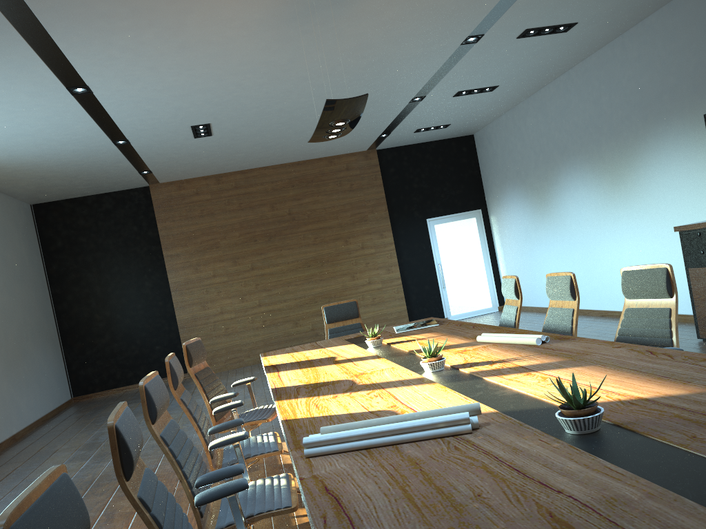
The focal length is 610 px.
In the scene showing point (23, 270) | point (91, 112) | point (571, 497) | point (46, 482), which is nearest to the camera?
point (46, 482)

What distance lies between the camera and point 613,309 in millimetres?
9063

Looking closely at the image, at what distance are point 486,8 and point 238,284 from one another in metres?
7.17

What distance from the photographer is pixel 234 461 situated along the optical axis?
12.4 ft

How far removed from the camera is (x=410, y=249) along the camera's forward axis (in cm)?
1242

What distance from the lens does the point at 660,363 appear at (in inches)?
101

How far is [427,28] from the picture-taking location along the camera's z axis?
626cm

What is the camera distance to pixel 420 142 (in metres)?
12.5

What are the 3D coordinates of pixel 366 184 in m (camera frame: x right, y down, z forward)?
(0.27, -2.16, 12.15)

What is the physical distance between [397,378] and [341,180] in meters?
9.12

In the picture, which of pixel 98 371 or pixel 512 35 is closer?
pixel 512 35

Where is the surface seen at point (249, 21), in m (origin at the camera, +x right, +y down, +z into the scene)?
(-0.89, -2.35, 5.30)

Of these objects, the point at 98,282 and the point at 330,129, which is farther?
the point at 98,282

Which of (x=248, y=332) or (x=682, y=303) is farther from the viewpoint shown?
(x=248, y=332)

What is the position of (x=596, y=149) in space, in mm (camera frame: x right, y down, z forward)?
(3474, -2054, 8729)

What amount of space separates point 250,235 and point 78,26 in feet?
23.0

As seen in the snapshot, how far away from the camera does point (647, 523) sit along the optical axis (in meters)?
1.26

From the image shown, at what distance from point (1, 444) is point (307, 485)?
753 cm

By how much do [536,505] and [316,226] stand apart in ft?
35.2

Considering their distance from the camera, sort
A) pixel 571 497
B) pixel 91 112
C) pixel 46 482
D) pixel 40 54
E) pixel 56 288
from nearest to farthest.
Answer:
pixel 46 482 → pixel 571 497 → pixel 40 54 → pixel 91 112 → pixel 56 288

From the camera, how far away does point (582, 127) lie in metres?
8.93

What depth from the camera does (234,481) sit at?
8.06 ft

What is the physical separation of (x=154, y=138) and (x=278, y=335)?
187 inches
